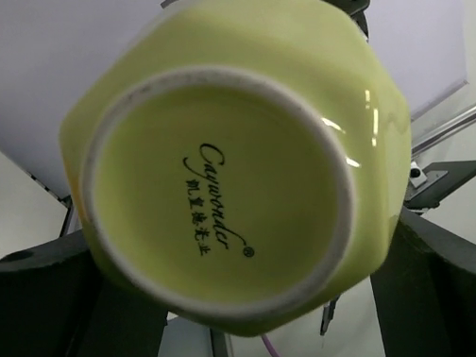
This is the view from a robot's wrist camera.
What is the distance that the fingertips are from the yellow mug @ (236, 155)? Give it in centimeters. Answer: roughly 8.3 centimeters
